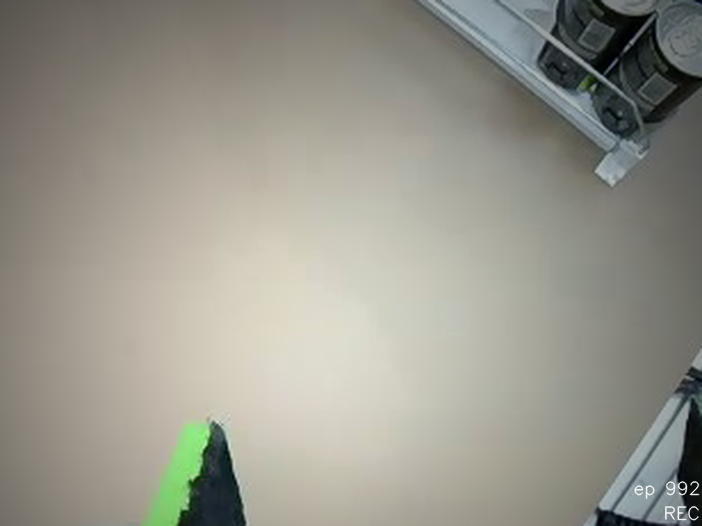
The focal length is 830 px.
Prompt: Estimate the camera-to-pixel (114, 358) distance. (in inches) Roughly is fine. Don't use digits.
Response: Twenty inches.

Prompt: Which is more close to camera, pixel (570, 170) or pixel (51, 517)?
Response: Pixel (51, 517).

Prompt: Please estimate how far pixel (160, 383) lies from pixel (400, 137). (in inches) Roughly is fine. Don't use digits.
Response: Nine inches.

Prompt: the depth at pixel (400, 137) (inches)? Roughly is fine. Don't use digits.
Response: Twenty-two inches.

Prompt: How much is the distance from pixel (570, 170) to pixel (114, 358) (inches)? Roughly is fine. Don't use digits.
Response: Thirteen inches.

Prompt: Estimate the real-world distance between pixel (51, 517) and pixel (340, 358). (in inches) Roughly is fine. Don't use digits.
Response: Eight inches.

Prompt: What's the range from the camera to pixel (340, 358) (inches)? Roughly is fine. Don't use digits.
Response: Twenty-one inches.

